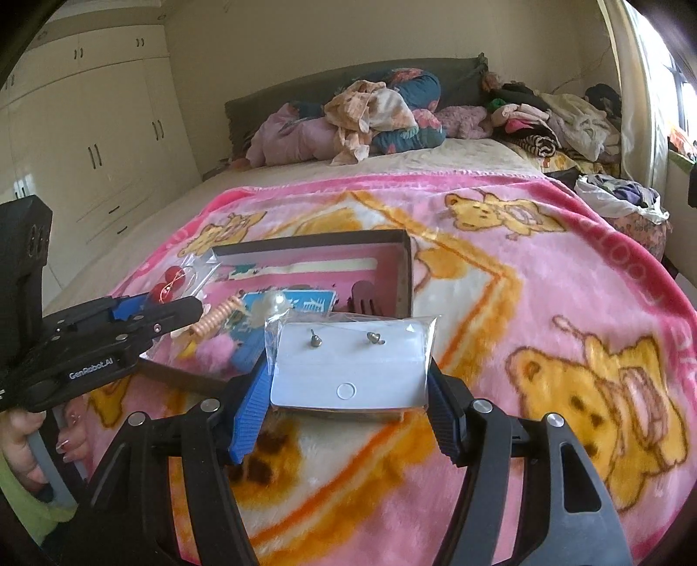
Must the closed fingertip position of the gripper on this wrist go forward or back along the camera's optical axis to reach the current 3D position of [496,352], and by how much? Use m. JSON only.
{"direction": "forward", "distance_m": 0.059}

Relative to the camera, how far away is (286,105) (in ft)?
5.43

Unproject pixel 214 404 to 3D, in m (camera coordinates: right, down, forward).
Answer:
(-0.041, 0.037, 0.070)

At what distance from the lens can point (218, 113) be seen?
203.5 cm

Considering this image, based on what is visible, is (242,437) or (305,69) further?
(305,69)

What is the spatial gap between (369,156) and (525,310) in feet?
3.32

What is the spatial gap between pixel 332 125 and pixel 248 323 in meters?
1.14

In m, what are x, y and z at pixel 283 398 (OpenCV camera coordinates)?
(-0.026, 0.046, 0.101)

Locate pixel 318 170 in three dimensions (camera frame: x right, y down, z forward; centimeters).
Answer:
(-10.9, -45.2, 98.2)

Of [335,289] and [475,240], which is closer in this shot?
[335,289]

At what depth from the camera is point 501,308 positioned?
227mm

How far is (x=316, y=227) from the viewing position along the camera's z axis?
0.46 m

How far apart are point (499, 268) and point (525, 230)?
0.13 metres

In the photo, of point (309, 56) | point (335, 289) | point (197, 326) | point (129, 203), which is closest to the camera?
point (197, 326)

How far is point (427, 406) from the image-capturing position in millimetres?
94

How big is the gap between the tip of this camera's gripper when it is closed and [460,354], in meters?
0.12

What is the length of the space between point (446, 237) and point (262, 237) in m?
0.32

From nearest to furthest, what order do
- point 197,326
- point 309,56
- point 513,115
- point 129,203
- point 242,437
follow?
point 242,437
point 197,326
point 513,115
point 309,56
point 129,203

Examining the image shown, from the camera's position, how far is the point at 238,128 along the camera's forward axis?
1918mm

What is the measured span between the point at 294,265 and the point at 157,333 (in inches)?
9.65

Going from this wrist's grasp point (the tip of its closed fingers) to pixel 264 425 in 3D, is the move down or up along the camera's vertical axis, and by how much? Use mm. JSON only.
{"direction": "down", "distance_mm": 71}

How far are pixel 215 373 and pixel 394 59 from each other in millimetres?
2282

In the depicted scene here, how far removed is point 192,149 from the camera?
7.639ft

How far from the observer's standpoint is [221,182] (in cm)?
135.1

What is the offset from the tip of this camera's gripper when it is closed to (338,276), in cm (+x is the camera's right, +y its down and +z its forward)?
(-1.0, -4.7, 19.3)

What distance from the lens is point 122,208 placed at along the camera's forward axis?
1.69 metres
